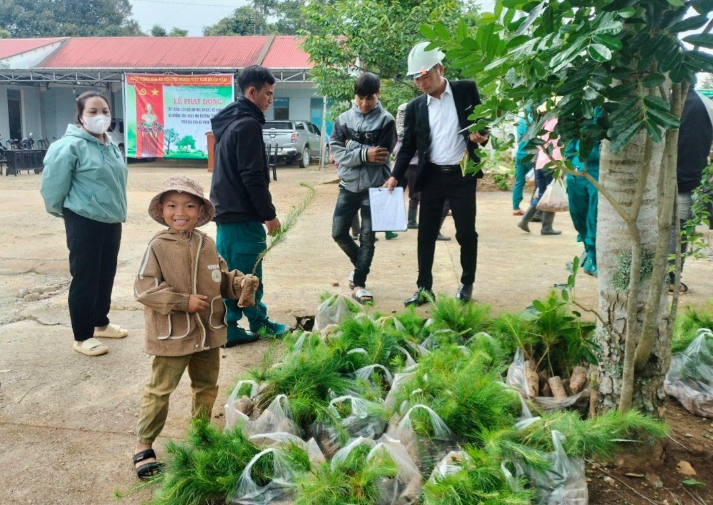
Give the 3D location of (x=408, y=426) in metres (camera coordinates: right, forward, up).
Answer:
(0.21, 2.60, -0.70)

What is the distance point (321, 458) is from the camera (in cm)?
255

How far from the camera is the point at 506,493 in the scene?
216 centimetres

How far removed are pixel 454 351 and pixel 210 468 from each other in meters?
1.33

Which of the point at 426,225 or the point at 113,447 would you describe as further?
the point at 426,225

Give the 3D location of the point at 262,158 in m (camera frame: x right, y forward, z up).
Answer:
(-0.63, 4.30, 0.62)

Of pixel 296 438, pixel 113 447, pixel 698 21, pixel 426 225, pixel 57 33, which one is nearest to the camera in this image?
pixel 698 21

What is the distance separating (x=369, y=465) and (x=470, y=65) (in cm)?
156

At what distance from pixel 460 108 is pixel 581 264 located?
230cm

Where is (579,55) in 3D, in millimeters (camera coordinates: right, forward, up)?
(717, 2084, 633)

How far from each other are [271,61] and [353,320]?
70.8ft

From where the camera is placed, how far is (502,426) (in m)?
2.58

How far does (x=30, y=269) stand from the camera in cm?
699

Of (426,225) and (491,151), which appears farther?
(426,225)

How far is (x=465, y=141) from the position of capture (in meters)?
4.95

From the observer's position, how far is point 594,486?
2.70 meters

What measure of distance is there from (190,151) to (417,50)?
18960 mm

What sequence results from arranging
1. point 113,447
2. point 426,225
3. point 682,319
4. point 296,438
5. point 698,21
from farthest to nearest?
point 426,225 > point 682,319 > point 113,447 > point 296,438 > point 698,21

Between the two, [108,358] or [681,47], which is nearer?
[681,47]

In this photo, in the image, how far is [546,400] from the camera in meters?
3.09

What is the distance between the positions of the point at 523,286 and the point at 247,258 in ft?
8.98

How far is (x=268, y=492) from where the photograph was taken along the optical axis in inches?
96.7

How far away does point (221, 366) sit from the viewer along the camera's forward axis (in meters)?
4.16
